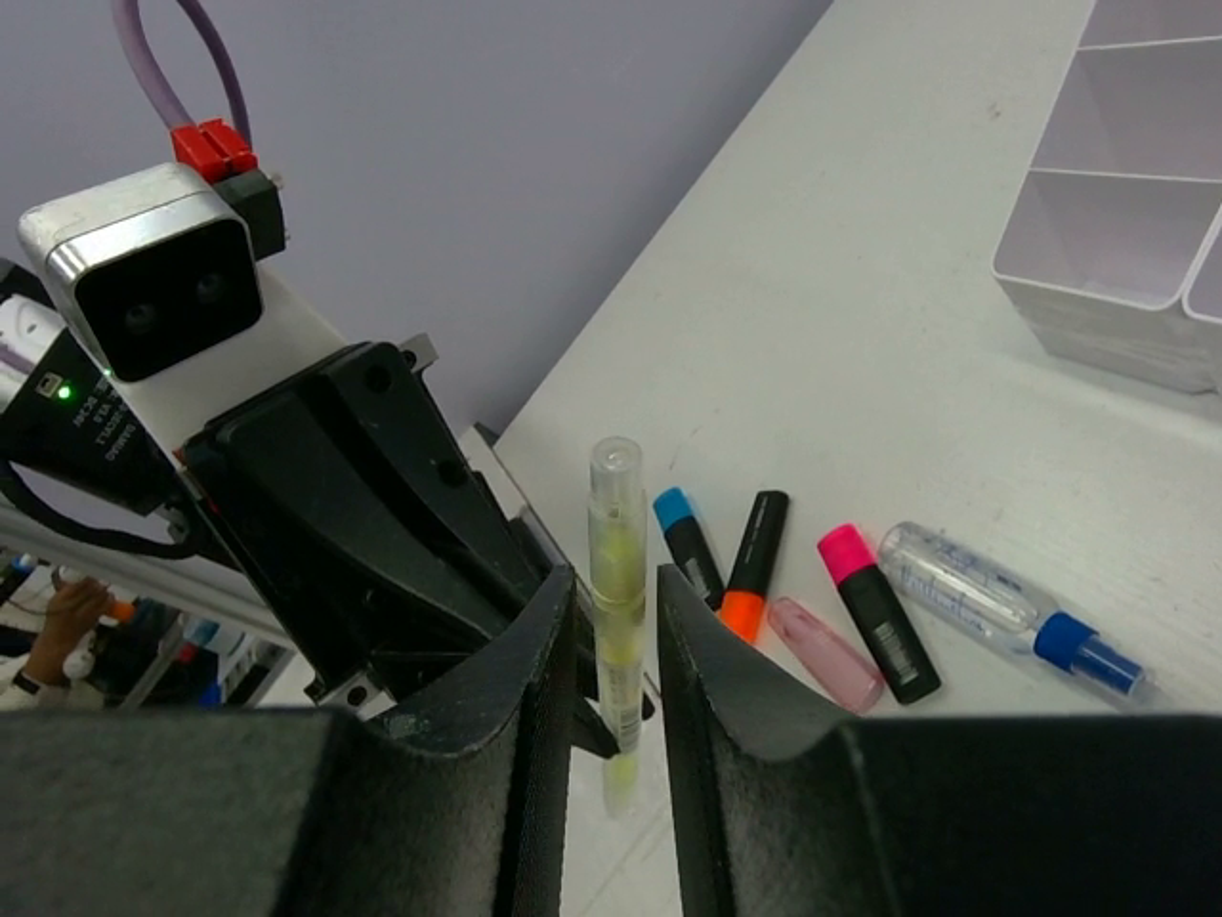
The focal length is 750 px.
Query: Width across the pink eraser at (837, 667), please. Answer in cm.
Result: 2.6 centimetres.
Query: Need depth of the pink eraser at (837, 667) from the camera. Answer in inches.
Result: 15.6 inches.
